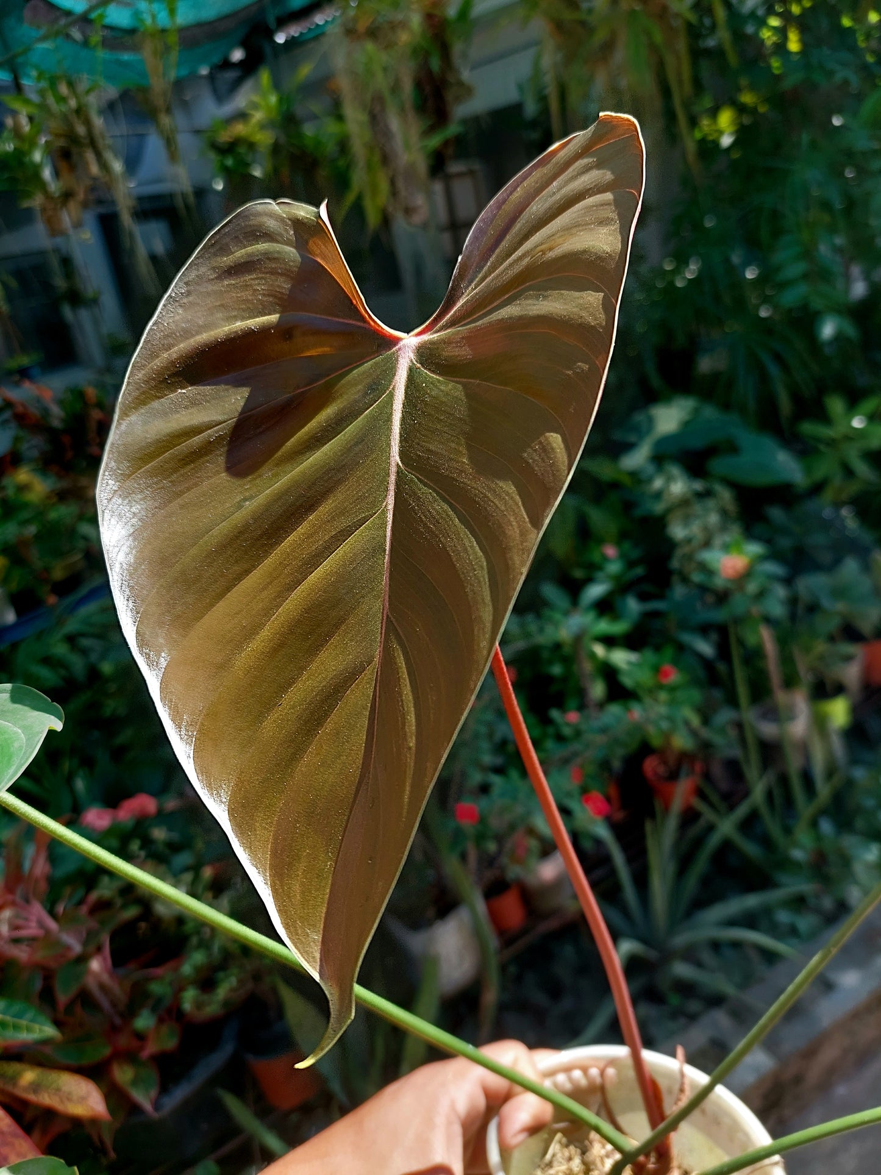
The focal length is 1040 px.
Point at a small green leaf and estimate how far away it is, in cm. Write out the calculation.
Pixel: (253, 1125)
Endpoints: (217, 1091), (286, 1154)
Size in the image = √((286 - 217)² + (1154 - 1091)²) = 93 px
Actual size ≈ 6.9 cm
Depth = focal length × actual size / size in the image = 1040 × 6.9 / 93 = 77.2 cm
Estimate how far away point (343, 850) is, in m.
0.34
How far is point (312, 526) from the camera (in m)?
0.38
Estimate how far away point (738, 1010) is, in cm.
94.0
